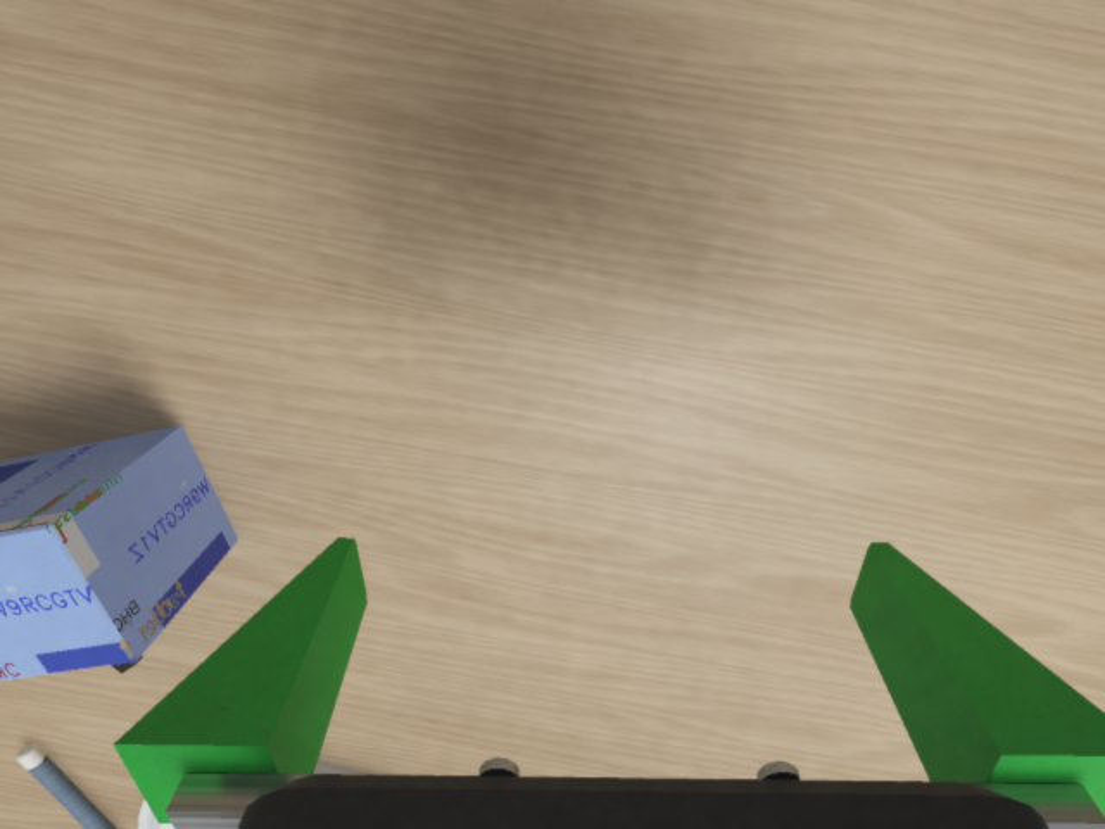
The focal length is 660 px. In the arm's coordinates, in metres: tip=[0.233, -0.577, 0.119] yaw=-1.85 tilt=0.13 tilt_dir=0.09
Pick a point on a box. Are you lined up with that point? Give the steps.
Box: pixel (102, 550)
Going straight down, the gripper lands at: (603, 385)
Gap right in the picture: about -0.143 m
Gap up in the picture: about -0.034 m
Picture right, in the arm's axes = (cos(yaw), sin(yaw)) = (cos(-1.85), sin(-1.85)) = (-0.276, -0.961)
Picture up, in the arm's axes = (-sin(yaw), cos(yaw)) = (0.961, -0.276)
Move = gap right * picture right + gap up * picture up = -0.143 * (-0.276, -0.961) + (-0.034) * (0.961, -0.276) = (0.007, 0.147) m
Target = tip + move = (0.233, -0.577) + (0.007, 0.147) = (0.240, -0.430) m
Distance to move = sqrt(0.007^2 + 0.147^2) = 0.147 m
Lined up (within 0.02 m)? 0.147 >= 0.02, so no
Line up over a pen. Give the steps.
Pen: pixel (63, 788)
Going straight down, the gripper lands at: (603, 385)
Gap right in the picture: about -0.246 m
Gap up in the picture: about -0.207 m
Picture right, in the arm's axes = (cos(yaw), sin(yaw)) = (cos(-1.85), sin(-1.85)) = (-0.276, -0.961)
Picture up, in the arm's axes = (-sin(yaw), cos(yaw)) = (0.961, -0.276)
Move = gap right * picture right + gap up * picture up = -0.246 * (-0.276, -0.961) + (-0.207) * (0.961, -0.276) = (-0.131, 0.294) m
Target = tip + move = (0.233, -0.577) + (-0.131, 0.294) = (0.102, -0.283) m
Distance to move = sqrt((-0.131)^2 + 0.294^2) = 0.322 m
Already lined up (within 0.02 m)? 0.322 >= 0.02, so no
